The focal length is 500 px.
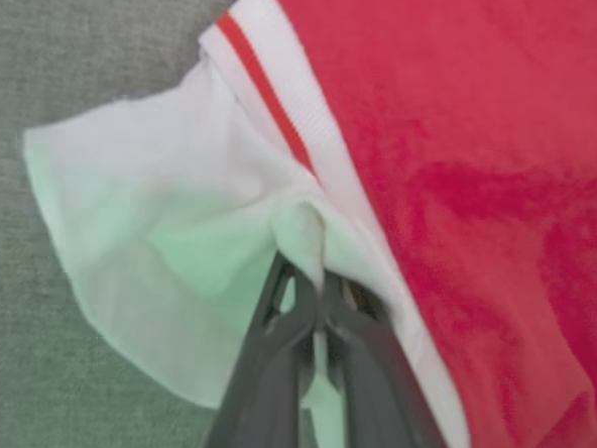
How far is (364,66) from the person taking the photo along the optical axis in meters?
0.109

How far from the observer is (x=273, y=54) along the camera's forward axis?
103 millimetres

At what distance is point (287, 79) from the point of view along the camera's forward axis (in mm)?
104

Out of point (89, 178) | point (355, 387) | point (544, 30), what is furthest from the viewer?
point (544, 30)

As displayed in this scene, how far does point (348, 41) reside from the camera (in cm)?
10.7

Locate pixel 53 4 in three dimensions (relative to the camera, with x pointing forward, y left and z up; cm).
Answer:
(9.9, 5.0, 4.5)

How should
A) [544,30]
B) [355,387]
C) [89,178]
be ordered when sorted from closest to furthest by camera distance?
1. [355,387]
2. [89,178]
3. [544,30]

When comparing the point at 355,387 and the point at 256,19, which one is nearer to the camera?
the point at 355,387

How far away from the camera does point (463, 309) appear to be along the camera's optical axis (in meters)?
0.122

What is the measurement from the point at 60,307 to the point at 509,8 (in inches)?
5.05

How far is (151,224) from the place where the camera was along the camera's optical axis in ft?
0.327

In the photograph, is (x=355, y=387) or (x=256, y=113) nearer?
(x=355, y=387)

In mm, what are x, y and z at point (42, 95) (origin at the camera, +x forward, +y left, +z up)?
(101, 52, 26)

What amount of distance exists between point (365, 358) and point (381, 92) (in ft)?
0.206

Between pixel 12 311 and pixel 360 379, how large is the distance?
0.250 ft

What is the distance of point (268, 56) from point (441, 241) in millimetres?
60

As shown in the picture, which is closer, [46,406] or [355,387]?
[355,387]

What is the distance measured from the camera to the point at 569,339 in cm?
13.0

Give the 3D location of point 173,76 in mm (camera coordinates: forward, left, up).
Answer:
(105, 27, 32)

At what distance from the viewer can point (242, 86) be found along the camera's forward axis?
0.102 m

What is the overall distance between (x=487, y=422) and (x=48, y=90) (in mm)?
125

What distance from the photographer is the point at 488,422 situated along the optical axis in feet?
0.407

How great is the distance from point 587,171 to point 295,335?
3.75 inches
